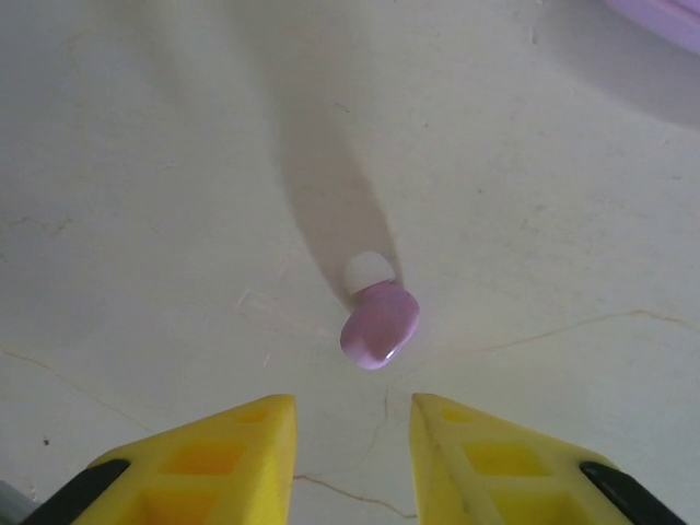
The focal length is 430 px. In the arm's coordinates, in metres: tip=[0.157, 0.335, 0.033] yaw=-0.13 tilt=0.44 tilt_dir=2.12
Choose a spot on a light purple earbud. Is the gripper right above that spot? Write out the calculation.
Light purple earbud: pixel (383, 323)
Going straight down, the gripper lands at: (375, 381)
Gap right in the picture ≈ 0.004 m
Gap up in the picture ≈ 0.019 m
Picture right, in the arm's axes = (cos(yaw), sin(yaw)) = (cos(-0.13), sin(-0.13)) = (0.992, -0.130)
Picture up, in the arm's axes = (-sin(yaw), cos(yaw)) = (0.130, 0.992)
Move = gap right * picture right + gap up * picture up = 0.004 * (0.992, -0.130) + 0.019 * (0.130, 0.992) = (0.006, 0.018) m
Goal = tip + move = (0.157, 0.335) + (0.006, 0.018) = (0.163, 0.353) m
Distance to move = sqrt(0.006^2 + 0.018^2) = 0.019 m
Lined up (within 0.02 m)? 0.019 < 0.02, so yes
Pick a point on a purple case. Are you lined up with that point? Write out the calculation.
Purple case: pixel (672, 19)
Going straight down, the gripper lands at: (375, 381)
Gap right in the picture ≈ 0.059 m
Gap up in the picture ≈ 0.082 m
Picture right, in the arm's axes = (cos(yaw), sin(yaw)) = (cos(-0.13), sin(-0.13)) = (0.992, -0.130)
Picture up, in the arm's axes = (-sin(yaw), cos(yaw)) = (0.130, 0.992)
Move = gap right * picture right + gap up * picture up = 0.059 * (0.992, -0.130) + 0.082 * (0.130, 0.992) = (0.069, 0.074) m
Goal = tip + move = (0.157, 0.335) + (0.069, 0.074) = (0.226, 0.409) m
Distance to move = sqrt(0.069^2 + 0.074^2) = 0.101 m
Lined up (within 0.02 m)? 0.101 >= 0.02, so no
